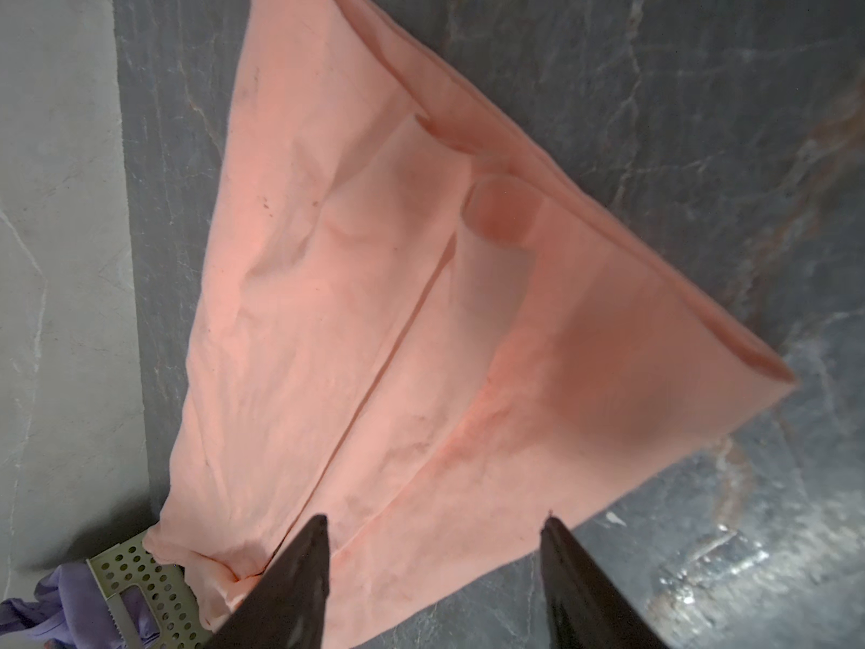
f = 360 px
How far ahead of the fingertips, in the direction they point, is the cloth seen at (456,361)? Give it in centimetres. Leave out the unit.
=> 6.0
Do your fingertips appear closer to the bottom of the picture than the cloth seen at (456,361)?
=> yes
